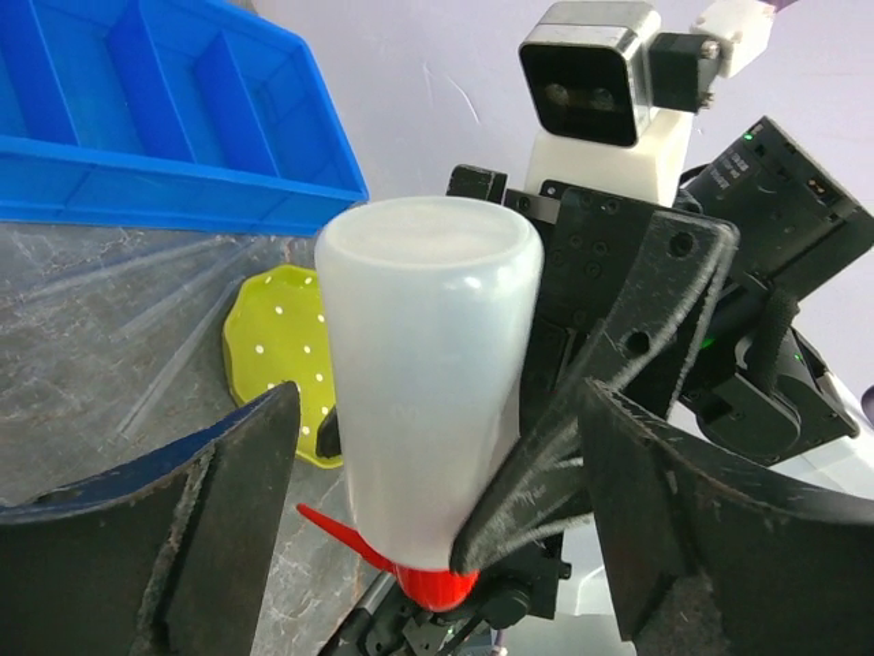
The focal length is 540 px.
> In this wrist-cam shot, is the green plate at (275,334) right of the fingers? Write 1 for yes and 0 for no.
0
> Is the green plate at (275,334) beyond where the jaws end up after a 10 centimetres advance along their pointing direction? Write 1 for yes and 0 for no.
1
